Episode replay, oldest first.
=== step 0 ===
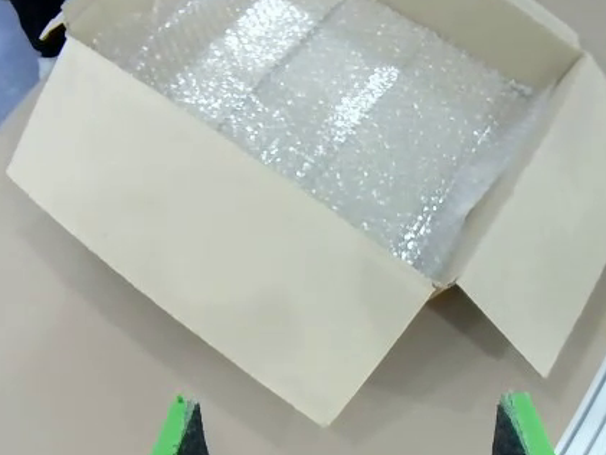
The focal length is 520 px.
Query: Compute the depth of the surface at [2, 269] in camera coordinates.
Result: 41.2 cm.
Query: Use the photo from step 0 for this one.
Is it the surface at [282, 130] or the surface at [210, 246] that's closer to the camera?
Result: The surface at [210, 246].
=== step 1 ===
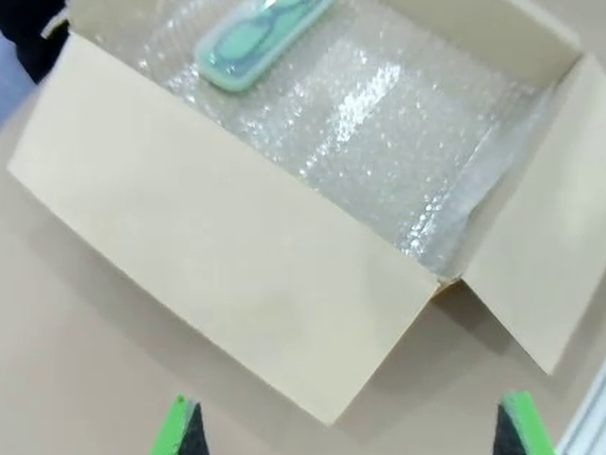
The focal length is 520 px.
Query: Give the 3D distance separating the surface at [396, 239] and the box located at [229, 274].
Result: 14.9 cm.
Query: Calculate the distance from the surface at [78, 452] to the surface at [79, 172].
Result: 22.5 cm.
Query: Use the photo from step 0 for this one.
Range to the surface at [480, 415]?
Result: 39.2 cm.
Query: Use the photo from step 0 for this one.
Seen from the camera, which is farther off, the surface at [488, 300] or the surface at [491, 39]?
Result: The surface at [491, 39].
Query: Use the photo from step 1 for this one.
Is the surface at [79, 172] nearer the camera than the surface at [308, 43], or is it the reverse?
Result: The surface at [79, 172].
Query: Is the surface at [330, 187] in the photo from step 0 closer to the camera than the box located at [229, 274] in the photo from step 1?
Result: No.
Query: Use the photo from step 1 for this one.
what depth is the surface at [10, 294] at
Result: 40.8 cm.
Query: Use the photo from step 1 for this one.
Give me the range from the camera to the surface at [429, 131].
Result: 45.7 cm.
